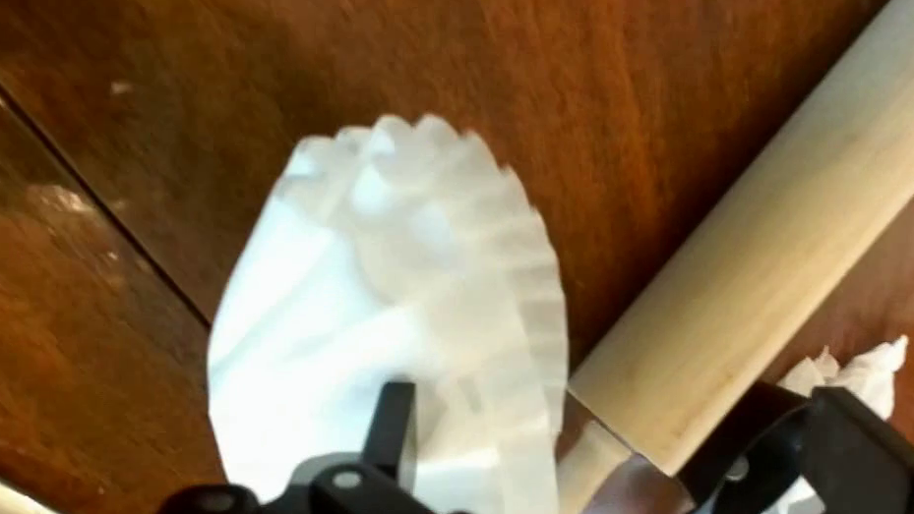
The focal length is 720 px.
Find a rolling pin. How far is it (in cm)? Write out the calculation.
Pixel: (820, 230)
Edges: (741, 176), (849, 269)
Apparent span = sqrt((849 - 741)^2 + (269 - 176)^2) = 143 px
Actual span: about 5.6 cm
Depth = focal length * actual span / apparent span = 720 * 5.6 / 143 = 28.2 cm
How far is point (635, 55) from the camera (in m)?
0.248
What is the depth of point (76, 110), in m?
0.166
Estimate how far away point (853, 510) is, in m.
0.138
